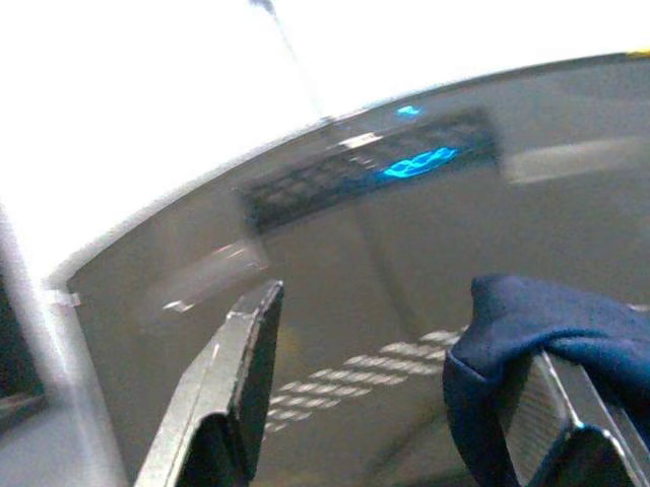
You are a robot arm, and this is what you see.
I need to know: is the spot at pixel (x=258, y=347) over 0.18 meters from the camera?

nope

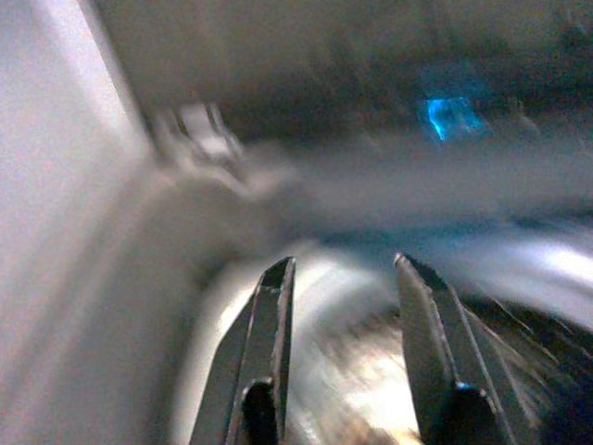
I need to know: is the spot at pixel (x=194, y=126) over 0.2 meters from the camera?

yep

